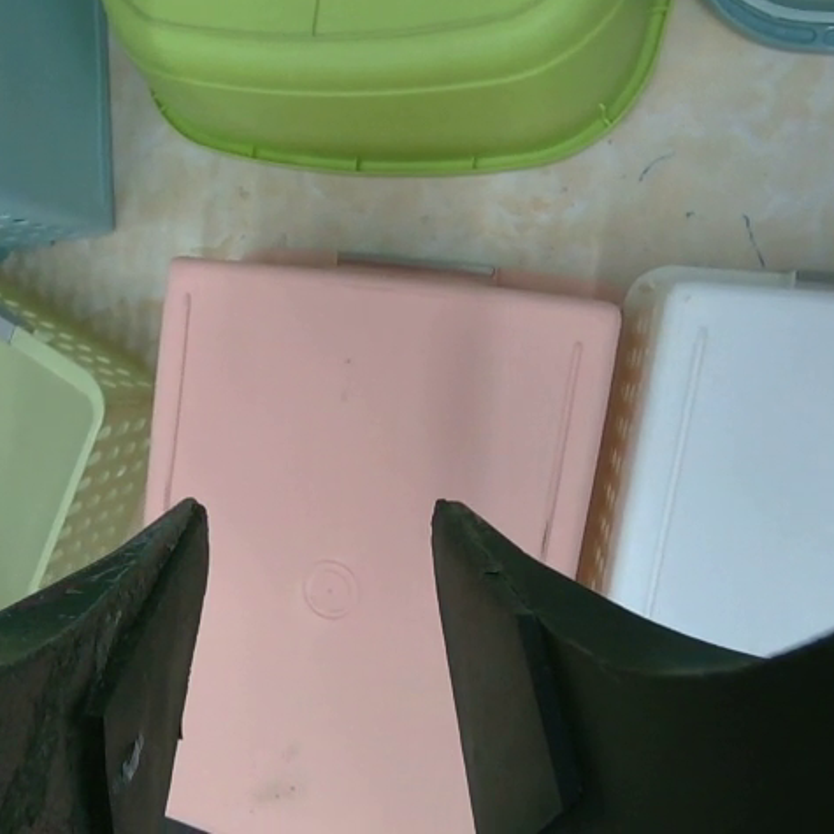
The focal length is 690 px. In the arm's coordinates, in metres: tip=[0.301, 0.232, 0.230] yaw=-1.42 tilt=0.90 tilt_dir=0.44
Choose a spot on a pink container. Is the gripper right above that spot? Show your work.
Pink container: pixel (376, 395)
Where the gripper would land: (437, 461)
Error right in the picture ≈ -0.025 m
Error up in the picture ≈ 0.026 m
Picture right, in the arm's axes = (cos(yaw), sin(yaw)) = (cos(-1.42), sin(-1.42)) = (0.150, -0.989)
Picture up, in the arm's axes = (-sin(yaw), cos(yaw)) = (0.989, 0.150)
Move = error right × picture right + error up × picture up = -0.025 × (0.150, -0.989) + 0.026 × (0.989, 0.150) = (0.022, 0.029) m
New position = tip + move = (0.301, 0.232) + (0.022, 0.029) = (0.323, 0.261) m
Distance to move = √(0.022² + 0.029²) = 0.036 m
Lined up (within 0.02 m)? 0.036 ≥ 0.02, so no
